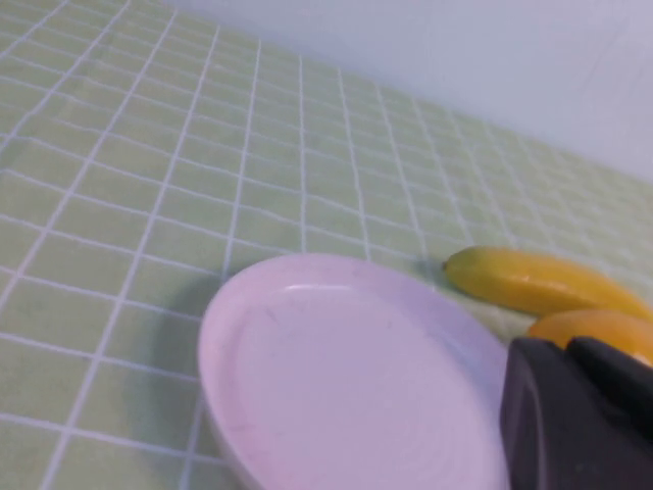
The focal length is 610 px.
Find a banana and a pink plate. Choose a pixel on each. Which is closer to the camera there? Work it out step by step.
Banana: pixel (522, 281), depth: about 42.6 cm
Pink plate: pixel (350, 380), depth: about 32.3 cm
Depths: 32.3 < 42.6
Closer to the camera: pink plate
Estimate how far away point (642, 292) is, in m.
0.55
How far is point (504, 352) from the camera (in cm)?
37.0
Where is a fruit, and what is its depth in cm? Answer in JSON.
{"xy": [629, 334], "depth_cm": 34.3}
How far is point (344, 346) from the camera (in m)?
0.34
